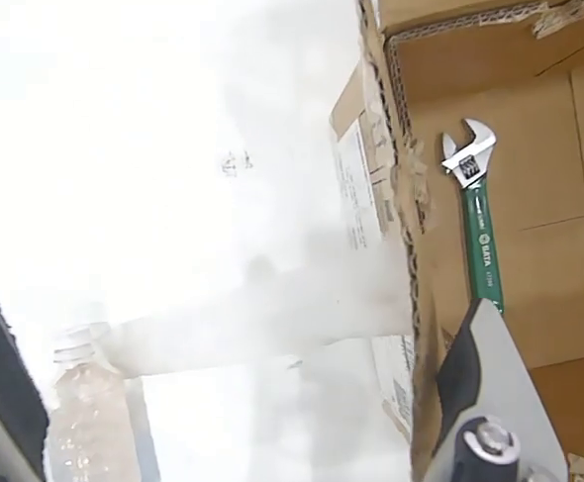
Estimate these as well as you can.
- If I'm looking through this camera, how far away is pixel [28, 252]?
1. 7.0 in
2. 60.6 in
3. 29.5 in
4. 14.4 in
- 4
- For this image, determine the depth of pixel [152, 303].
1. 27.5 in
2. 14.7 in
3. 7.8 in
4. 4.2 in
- 2
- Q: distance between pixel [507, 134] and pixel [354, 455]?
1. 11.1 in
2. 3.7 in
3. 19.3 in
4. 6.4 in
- 1
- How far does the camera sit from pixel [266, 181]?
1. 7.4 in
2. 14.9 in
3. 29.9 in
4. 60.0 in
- 2
